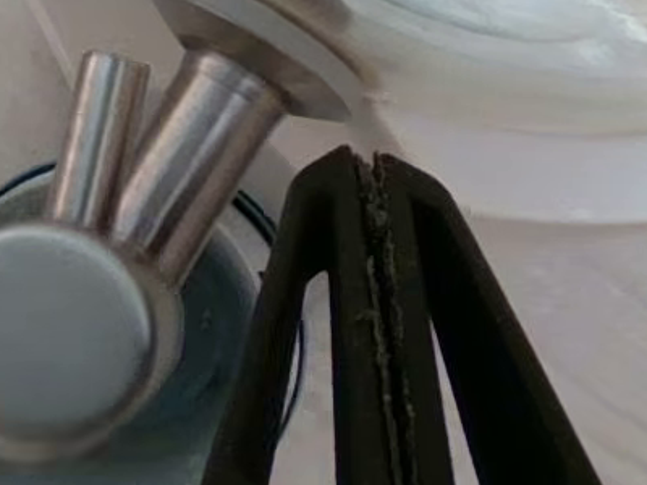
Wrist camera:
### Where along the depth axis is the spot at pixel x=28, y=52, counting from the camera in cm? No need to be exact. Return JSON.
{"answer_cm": 37}

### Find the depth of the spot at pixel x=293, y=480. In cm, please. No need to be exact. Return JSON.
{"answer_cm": 37}

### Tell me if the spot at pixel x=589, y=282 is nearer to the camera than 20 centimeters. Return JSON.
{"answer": false}

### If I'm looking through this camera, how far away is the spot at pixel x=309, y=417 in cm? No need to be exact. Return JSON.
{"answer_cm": 37}

